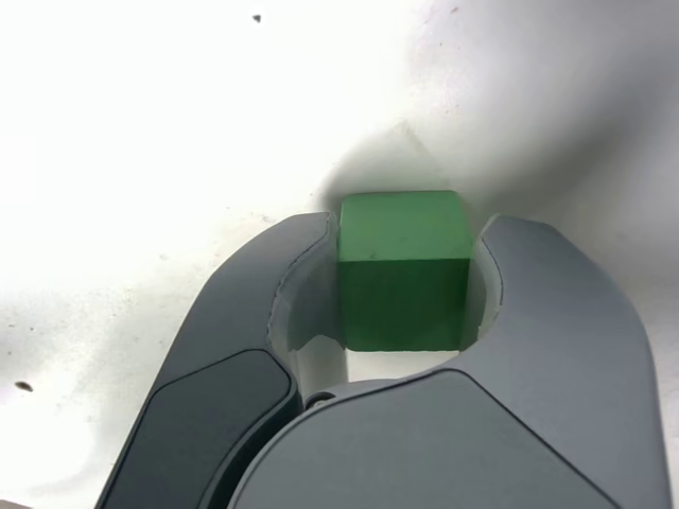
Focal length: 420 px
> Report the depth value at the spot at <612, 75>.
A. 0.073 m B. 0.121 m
B
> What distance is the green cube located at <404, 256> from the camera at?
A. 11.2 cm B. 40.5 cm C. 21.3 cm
A
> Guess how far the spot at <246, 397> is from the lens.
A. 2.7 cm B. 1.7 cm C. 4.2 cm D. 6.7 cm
D
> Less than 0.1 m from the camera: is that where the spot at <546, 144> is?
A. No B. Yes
A
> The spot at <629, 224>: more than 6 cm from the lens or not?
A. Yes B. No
A
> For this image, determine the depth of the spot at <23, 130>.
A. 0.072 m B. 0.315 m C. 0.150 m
C
